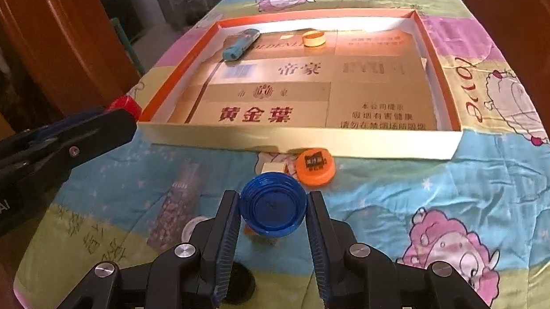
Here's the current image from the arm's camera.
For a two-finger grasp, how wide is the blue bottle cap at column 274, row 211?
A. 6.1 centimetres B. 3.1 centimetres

B.

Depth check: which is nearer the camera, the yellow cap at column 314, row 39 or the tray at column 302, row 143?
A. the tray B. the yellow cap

A.

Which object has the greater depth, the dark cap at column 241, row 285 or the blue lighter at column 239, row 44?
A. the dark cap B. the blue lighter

B.

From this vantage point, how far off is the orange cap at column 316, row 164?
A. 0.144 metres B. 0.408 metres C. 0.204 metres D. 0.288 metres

C.

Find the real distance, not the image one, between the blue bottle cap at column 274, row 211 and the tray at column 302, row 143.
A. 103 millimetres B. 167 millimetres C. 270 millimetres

A.

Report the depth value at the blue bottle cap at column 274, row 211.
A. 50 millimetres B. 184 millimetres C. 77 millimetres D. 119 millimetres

D.

